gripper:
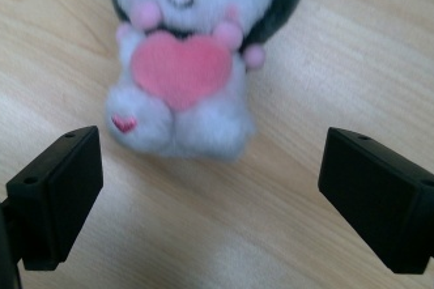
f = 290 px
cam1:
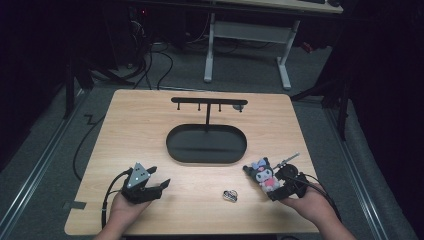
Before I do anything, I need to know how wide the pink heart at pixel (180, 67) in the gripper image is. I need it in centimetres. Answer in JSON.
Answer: {"estimate_cm": 2.1}
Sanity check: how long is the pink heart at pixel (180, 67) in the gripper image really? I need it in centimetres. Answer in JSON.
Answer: {"estimate_cm": 3.0}
